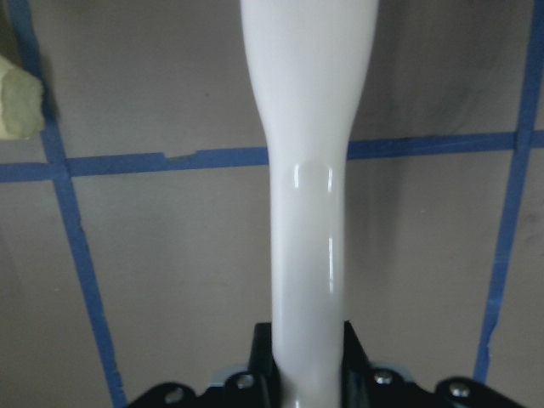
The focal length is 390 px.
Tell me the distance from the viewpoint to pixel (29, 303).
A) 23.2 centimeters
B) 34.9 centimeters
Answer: A)
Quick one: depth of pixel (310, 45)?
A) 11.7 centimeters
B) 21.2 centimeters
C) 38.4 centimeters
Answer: A)
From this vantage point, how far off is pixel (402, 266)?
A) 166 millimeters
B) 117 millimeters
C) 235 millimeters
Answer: C)
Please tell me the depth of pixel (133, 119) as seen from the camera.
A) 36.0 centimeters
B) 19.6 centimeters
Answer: B)
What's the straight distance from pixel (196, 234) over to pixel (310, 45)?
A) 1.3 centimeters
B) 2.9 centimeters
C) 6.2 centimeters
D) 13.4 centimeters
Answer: D)
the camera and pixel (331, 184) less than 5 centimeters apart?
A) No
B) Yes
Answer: A)
